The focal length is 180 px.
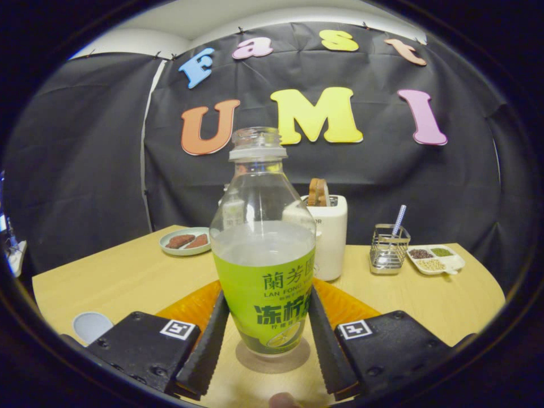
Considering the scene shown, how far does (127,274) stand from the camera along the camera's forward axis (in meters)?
0.31

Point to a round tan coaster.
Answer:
[300, 358]

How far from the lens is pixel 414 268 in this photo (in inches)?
12.87

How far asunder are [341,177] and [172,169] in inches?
28.52

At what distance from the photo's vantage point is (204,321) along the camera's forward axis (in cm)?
7.9

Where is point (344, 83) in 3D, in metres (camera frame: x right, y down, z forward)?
(0.272, -0.520, 0.488)

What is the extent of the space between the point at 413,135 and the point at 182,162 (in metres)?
0.94

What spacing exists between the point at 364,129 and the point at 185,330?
67.0 cm

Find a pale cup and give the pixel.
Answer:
[91, 326]

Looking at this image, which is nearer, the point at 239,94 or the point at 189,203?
the point at 239,94

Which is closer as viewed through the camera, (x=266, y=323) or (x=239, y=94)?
(x=266, y=323)

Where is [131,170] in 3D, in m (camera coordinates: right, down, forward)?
(-0.761, -0.212, 0.751)

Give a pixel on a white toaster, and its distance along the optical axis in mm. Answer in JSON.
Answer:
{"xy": [331, 238], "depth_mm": 309}

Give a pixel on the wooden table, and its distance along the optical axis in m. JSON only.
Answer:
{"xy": [128, 277], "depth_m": 0.299}

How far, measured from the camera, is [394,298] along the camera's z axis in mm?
242

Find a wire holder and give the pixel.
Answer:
(389, 249)

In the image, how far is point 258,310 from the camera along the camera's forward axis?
9.5cm

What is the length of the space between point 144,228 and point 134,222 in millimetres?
75

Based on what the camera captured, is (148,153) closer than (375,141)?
No

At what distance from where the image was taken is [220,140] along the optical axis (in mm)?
673

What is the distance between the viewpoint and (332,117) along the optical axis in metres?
0.53

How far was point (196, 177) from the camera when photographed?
0.72m
